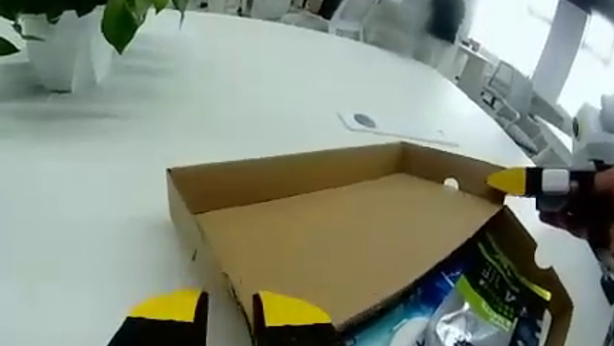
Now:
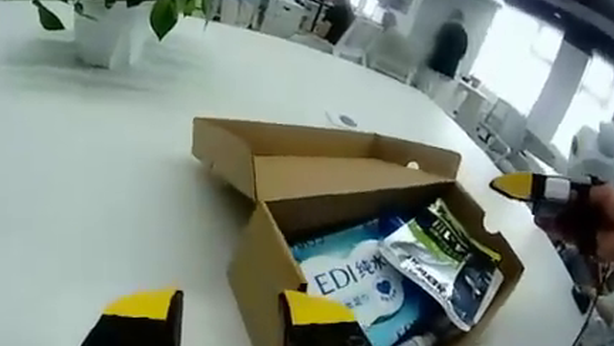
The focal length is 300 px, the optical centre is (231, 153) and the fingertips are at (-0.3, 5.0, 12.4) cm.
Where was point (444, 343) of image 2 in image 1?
out of view
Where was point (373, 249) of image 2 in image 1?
[416, 334]
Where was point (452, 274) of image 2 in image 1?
[504, 343]
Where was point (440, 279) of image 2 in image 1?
out of view
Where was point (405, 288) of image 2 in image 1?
out of view
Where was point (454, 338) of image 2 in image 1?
out of view
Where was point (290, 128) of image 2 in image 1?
[296, 160]
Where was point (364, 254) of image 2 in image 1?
[405, 343]
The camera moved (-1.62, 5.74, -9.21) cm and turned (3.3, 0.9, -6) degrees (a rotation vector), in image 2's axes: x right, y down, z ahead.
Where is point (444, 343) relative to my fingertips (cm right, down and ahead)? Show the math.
Same point in image 1: out of view, so can't triangulate
Depth by eye ≈ 17.5 cm
Right of the camera ≈ 19.0 cm
Down from the camera ≈ 17.0 cm
Offset = (right, down, depth) - fingertips = (19.0, 17.0, 17.5) - (-0.3, 5.0, 12.4) = (19.3, 12.0, 5.1) cm
Between the fingers? no
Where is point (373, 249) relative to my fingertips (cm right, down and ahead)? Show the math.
Same point in image 1: (416, 334)
Lens distortion: too large to triangulate
Depth by eye ≈ 23.5 cm
Right of the camera ≈ 12.6 cm
Down from the camera ≈ 8.6 cm
Offset = (right, down, depth) - fingertips = (12.6, 8.6, 23.5) - (-0.3, 5.0, 12.4) = (12.9, 3.6, 11.1) cm
Between the fingers? no
